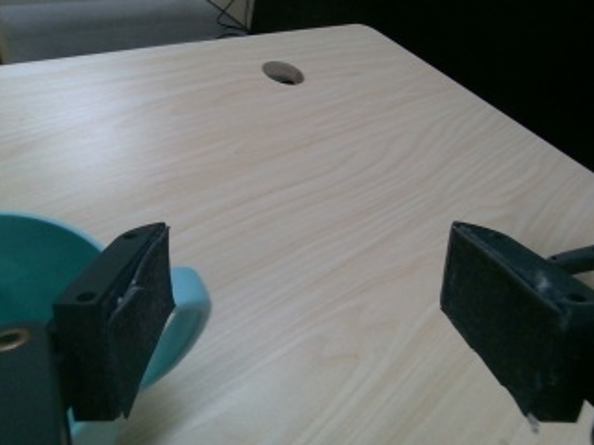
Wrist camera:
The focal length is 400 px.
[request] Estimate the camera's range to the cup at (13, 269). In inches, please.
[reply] 5.4in
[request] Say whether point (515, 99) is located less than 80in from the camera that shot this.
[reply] yep
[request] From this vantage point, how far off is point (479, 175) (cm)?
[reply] 43.1cm
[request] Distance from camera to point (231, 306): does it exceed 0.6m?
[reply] nope
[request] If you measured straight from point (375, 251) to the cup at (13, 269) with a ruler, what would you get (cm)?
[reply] 23.6cm
